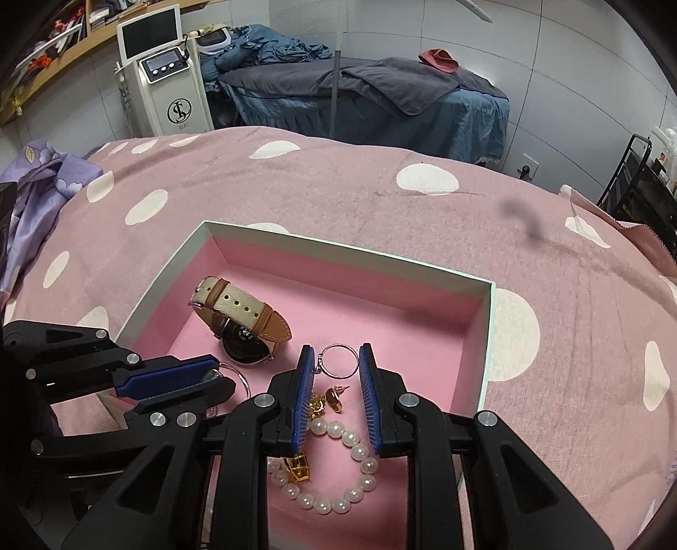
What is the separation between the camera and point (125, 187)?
298mm

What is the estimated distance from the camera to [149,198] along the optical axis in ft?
0.90

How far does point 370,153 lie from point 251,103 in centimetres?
118.3

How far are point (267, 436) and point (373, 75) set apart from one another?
2.525ft

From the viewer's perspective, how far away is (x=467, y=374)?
0.383 feet

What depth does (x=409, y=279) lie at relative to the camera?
0.465 ft

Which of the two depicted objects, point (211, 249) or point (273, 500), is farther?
point (211, 249)

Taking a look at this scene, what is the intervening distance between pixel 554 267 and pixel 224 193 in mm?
336

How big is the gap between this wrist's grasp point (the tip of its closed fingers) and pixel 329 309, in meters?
0.05

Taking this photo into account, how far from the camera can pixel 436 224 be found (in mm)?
207

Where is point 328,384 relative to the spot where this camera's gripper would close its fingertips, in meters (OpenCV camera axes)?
(-0.007, 0.022, 0.015)

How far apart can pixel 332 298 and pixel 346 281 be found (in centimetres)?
1.9

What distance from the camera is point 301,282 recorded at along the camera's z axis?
18.7 cm

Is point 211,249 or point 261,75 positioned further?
point 261,75

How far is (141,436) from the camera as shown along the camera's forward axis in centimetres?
6.3

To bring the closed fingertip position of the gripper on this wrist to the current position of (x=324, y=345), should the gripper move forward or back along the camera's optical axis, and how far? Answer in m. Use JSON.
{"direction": "forward", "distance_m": 0.030}

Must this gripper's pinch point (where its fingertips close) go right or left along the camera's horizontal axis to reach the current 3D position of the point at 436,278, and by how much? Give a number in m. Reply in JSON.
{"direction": "right", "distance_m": 0.051}

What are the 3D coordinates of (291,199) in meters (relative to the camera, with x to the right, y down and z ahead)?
(-0.046, -0.084, 0.242)

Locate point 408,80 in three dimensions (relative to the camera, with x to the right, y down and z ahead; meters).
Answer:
(0.180, -0.529, 0.499)

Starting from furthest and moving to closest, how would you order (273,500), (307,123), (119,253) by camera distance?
1. (307,123)
2. (119,253)
3. (273,500)

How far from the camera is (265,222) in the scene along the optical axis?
226 millimetres

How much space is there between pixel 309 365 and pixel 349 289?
0.246ft

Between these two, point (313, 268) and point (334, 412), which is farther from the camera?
point (313, 268)

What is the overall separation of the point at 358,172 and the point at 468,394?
0.788 ft

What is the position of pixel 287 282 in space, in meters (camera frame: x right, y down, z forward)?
(-0.038, -0.002, 0.189)

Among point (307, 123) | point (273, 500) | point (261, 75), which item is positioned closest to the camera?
point (273, 500)

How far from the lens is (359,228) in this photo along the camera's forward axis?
8.46 inches
